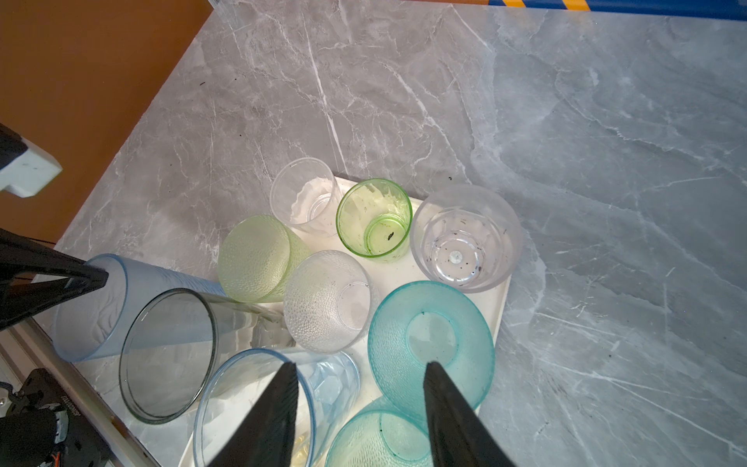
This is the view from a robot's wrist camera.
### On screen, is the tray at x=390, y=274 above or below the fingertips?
above

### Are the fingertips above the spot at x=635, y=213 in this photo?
no

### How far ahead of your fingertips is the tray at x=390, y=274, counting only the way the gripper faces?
about 18.4cm

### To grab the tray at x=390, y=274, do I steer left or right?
right

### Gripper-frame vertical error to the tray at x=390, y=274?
down by 9.6cm

